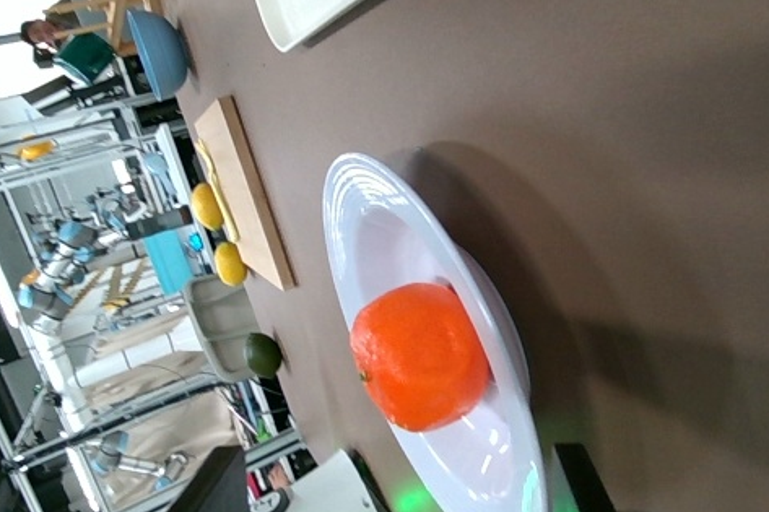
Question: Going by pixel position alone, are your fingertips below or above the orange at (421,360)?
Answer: Below

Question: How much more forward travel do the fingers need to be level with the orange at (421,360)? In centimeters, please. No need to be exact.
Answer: Roughly 13 centimeters

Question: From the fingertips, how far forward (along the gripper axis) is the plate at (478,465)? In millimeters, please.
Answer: Roughly 165 millimeters

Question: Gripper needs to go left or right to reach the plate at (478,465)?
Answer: Right

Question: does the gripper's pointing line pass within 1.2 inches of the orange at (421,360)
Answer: Yes

